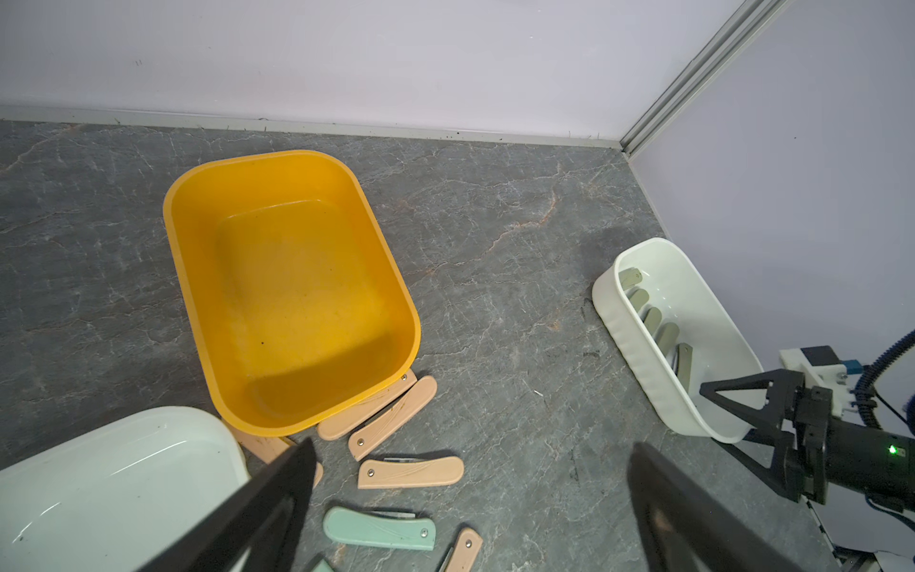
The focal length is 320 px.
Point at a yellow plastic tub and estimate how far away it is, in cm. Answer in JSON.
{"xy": [303, 314], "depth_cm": 33.3}
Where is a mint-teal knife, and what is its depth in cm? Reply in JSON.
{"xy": [367, 529], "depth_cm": 27.4}
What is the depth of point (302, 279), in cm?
34.7
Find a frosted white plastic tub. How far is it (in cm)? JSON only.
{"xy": [681, 294], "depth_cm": 48.3}
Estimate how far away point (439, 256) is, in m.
0.418
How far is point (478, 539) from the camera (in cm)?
29.8
